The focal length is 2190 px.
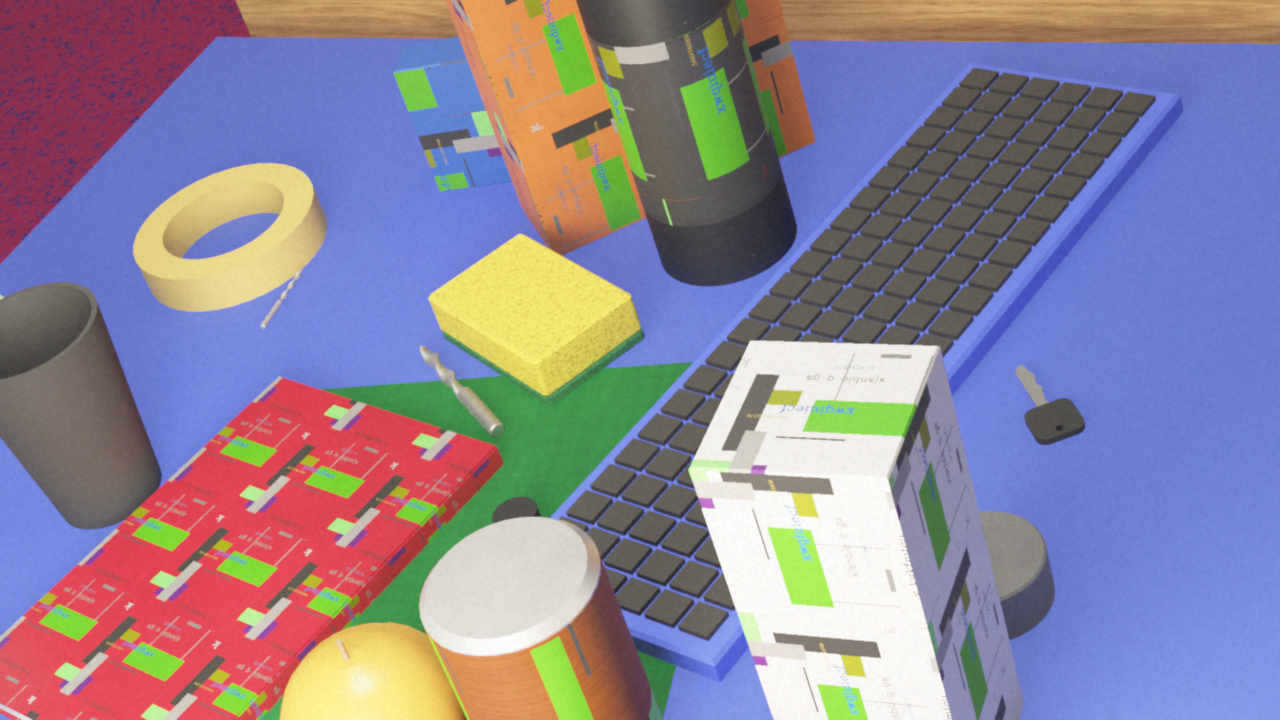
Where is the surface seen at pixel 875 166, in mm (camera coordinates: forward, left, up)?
(1175, -126, 104)

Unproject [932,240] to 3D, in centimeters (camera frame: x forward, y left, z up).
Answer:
(110.6, -14.8, 6.0)

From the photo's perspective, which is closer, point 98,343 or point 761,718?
point 761,718

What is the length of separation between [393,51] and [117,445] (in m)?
0.43

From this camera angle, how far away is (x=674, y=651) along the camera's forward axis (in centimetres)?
93.9

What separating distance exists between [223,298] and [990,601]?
581 mm

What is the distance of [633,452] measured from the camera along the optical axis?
1.04m

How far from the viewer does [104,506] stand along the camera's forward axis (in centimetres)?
112.4

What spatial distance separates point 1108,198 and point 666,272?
235 millimetres

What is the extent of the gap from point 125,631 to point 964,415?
0.41 m

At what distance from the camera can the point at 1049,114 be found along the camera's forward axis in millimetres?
1164

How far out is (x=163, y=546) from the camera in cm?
108.9

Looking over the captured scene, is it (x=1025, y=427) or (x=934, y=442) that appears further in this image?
(x=1025, y=427)

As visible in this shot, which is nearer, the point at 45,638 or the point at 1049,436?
the point at 1049,436

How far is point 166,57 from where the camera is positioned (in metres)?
3.53

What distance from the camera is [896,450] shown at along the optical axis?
2.399 ft

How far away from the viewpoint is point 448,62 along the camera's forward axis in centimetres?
123.9
